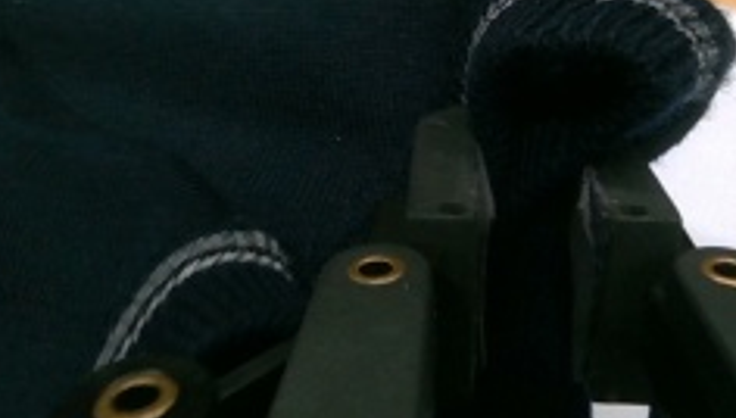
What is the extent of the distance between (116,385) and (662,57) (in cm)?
7.7

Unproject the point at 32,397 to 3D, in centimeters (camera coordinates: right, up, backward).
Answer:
(-6.8, -3.8, -15.4)

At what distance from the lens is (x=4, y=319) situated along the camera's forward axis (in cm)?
17.2

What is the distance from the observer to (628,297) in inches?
3.16

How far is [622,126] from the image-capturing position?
3.61 inches

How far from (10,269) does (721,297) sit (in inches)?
6.57

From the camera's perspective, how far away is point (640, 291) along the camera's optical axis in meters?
0.08

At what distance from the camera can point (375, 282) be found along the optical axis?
7.2 cm

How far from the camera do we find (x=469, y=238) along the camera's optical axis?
0.08 metres

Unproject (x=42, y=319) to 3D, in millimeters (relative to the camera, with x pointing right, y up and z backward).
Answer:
(-73, -25, -169)

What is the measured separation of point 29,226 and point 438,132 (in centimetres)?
12.5

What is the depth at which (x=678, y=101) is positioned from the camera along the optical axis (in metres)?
0.09

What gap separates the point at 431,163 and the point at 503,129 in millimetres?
15

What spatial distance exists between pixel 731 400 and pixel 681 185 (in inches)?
7.04

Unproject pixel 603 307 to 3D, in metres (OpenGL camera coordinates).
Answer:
(0.029, -0.012, -0.082)

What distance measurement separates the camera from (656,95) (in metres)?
0.09

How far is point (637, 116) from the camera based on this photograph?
0.09 m
